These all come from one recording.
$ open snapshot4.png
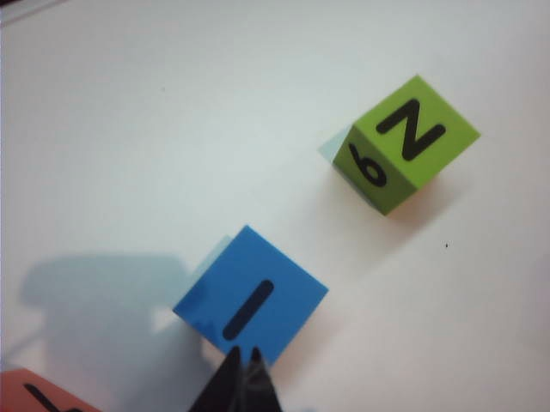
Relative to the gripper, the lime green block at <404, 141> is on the right.
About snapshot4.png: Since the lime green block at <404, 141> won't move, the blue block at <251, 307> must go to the right in the image to meet it.
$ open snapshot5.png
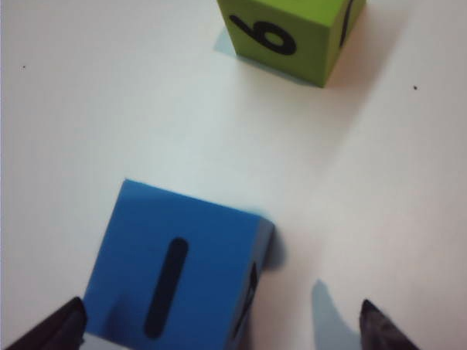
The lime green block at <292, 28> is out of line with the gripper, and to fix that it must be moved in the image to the left.
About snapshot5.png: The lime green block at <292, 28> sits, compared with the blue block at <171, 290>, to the right in the photo.
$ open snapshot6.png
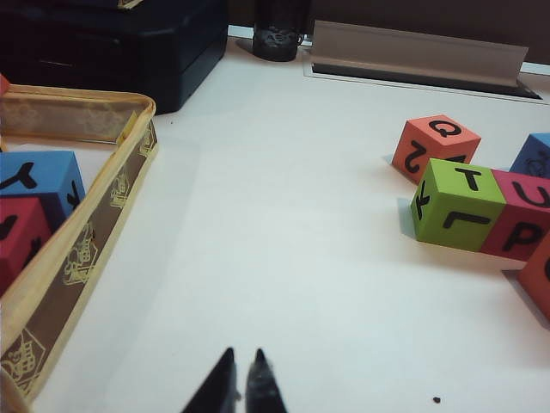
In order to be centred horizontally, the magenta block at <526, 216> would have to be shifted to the left.
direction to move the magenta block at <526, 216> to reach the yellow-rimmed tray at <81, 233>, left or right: left
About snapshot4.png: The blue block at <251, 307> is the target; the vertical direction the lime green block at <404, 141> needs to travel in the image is down.
